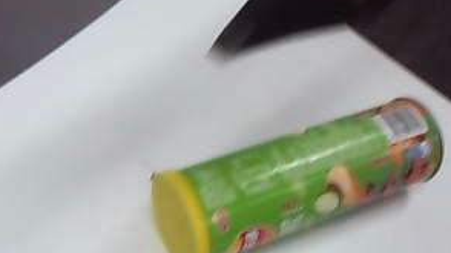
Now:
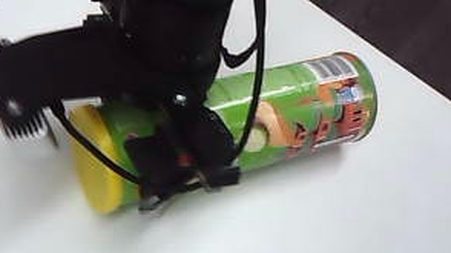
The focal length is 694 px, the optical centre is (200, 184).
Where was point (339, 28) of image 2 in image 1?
[402, 71]
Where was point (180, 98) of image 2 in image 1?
moved
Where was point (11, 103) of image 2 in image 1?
moved
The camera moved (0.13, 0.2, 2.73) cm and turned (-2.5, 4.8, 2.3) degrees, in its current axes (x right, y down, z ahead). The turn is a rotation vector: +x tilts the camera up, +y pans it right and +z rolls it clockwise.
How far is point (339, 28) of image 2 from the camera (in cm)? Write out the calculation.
Same point in image 1: (402, 71)
Lens distortion: small
With the camera's turn undone = (402, 71) rotated by (2.5, -4.8, -2.3) degrees = (336, 35)
Disparity in y = 35 - 28 = 7 px, too small to triangulate
Depth ≈ 60.7 cm
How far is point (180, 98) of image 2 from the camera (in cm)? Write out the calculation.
Same point in image 1: it moved, so can't triangulate
Depth ≈ 37.0 cm
